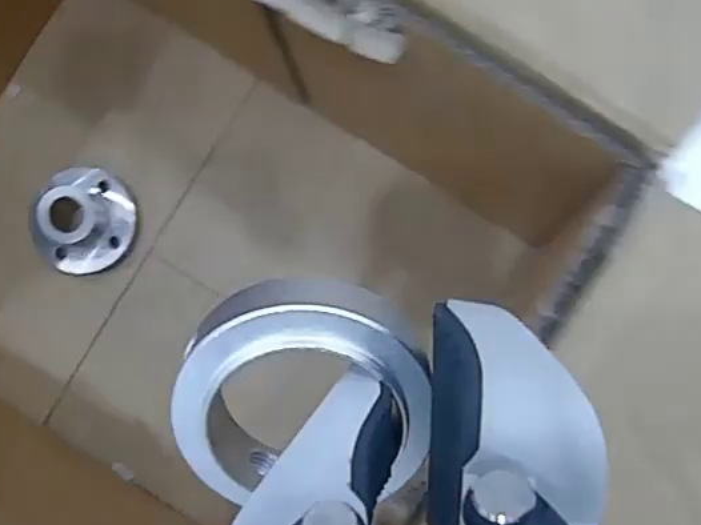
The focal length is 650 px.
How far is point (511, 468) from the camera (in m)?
0.085
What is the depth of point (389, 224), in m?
0.339
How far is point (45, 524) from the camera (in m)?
0.264
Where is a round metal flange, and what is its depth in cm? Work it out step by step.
Pixel: (83, 219)
Endpoints: (48, 262), (119, 182)
Size in the image = sqrt((119 - 48)^2 + (262 - 182)^2) = 107 px
Real size: about 5.6 cm
Depth = focal length * real size / size in the image = 650 * 5.6 / 107 = 34.0 cm
